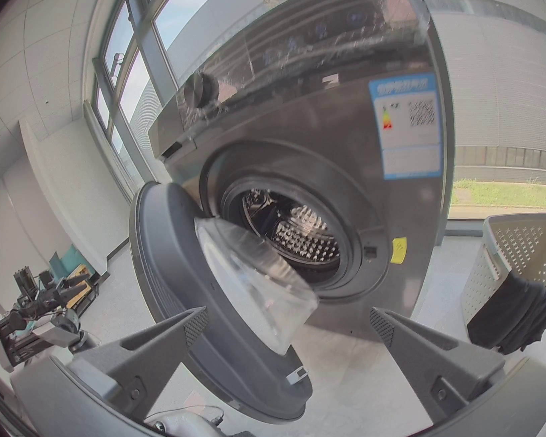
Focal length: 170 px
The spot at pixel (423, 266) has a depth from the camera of 21.2 cm.
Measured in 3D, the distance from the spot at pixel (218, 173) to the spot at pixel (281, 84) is 21.6 cm.
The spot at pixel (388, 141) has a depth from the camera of 15.4 cm.
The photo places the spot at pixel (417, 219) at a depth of 18.2 cm.
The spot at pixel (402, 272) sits 24.2 cm from the camera.
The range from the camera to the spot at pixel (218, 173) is 33.9 cm.
